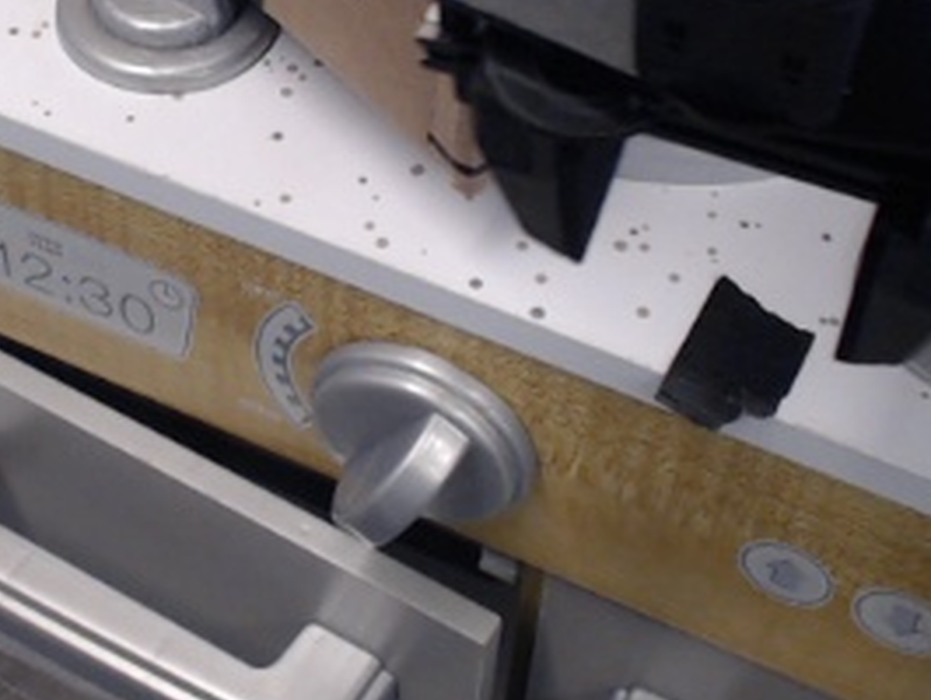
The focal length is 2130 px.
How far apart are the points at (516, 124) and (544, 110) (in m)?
0.005
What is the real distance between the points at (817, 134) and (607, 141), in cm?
6.9
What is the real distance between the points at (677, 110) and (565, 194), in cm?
2.8
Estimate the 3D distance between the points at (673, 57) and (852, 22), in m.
0.029
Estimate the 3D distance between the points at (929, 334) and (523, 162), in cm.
6.7
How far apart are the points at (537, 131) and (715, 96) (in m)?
0.033
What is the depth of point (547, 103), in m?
0.318
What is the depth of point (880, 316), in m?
0.325
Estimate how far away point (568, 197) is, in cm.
34.0
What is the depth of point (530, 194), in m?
0.338
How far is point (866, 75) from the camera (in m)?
0.294
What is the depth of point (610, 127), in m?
0.358
